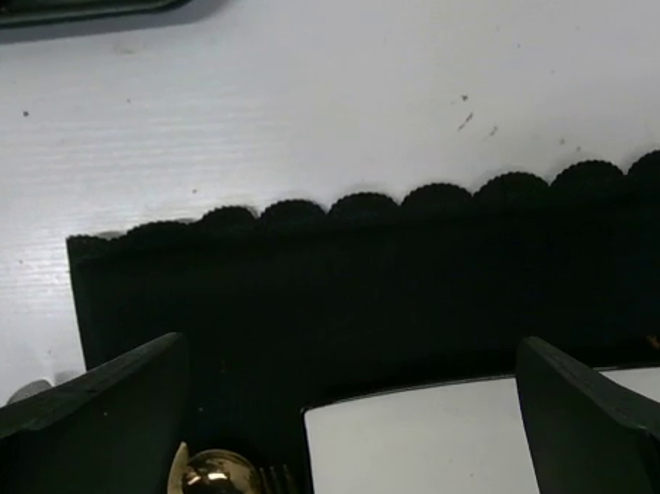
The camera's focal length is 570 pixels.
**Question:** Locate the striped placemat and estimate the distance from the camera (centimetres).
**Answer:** There isn't a striped placemat in this view.

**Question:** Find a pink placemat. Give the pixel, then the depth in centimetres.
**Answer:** I can't tell, because I don't see any pink placemat.

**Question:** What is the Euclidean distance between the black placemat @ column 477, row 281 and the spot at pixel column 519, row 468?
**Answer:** The distance is about 9.4 centimetres.

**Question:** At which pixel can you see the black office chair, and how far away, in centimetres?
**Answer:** The camera can't see the black office chair from here.

